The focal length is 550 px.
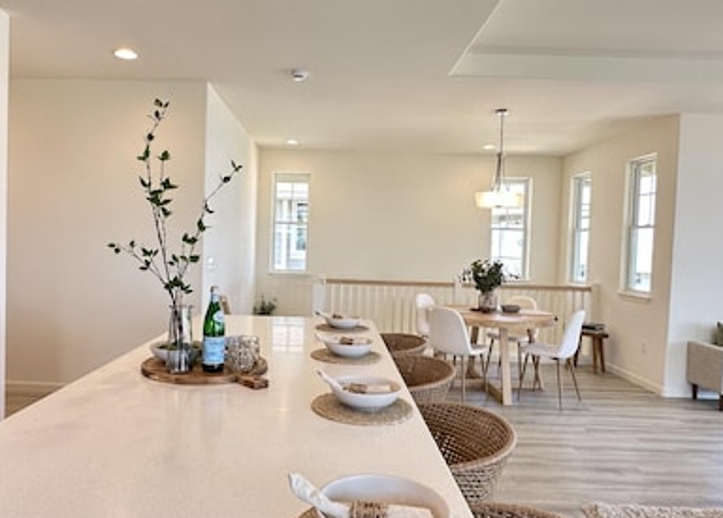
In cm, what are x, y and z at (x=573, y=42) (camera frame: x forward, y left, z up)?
(382, -144, 150)

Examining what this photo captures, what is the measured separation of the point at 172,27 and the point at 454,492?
297 centimetres

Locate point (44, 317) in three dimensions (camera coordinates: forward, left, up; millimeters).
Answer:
(4139, 2477, -450)

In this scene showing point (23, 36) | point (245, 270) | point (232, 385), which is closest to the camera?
point (232, 385)

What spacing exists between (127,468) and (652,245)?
5615 millimetres

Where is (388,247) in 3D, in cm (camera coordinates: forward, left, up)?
(782, -36, 17)

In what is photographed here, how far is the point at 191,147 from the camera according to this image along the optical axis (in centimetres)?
415

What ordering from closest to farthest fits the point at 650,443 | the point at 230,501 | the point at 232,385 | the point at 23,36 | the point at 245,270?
1. the point at 230,501
2. the point at 232,385
3. the point at 23,36
4. the point at 650,443
5. the point at 245,270

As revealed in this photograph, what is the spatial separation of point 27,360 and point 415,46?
369cm

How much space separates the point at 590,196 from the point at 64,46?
6001 mm

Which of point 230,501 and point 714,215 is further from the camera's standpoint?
point 714,215

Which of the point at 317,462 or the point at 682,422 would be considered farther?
the point at 682,422

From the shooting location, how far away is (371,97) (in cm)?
467

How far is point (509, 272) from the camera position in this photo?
7.87 meters

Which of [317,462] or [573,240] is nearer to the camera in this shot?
[317,462]

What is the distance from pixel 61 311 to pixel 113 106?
5.42ft

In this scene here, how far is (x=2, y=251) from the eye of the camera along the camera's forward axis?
3.04 metres

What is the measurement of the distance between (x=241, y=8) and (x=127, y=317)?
253cm

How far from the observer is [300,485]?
0.85 metres

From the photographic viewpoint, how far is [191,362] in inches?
70.1

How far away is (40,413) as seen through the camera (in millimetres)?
1361

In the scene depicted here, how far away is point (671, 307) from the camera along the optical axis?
17.2 ft

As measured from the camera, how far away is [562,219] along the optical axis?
7.86 metres
